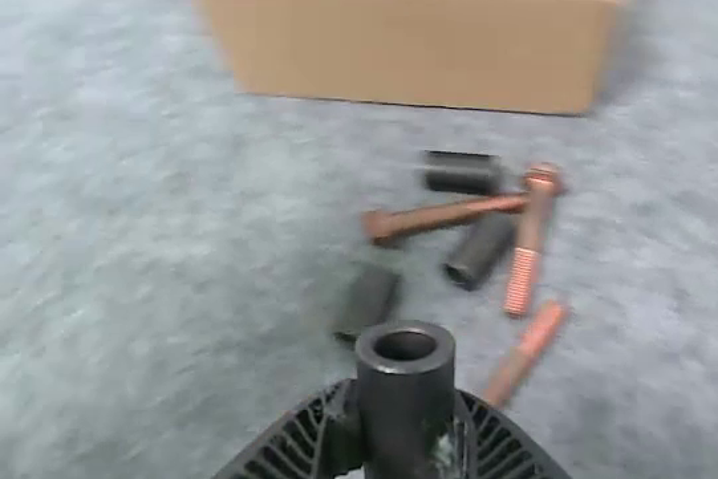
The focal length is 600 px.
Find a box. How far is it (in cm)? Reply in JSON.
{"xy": [514, 48], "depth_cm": 27.3}
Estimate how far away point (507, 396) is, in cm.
23.6
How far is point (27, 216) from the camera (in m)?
0.293
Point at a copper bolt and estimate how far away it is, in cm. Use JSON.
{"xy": [381, 224], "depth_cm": 26.4}
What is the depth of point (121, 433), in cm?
24.2
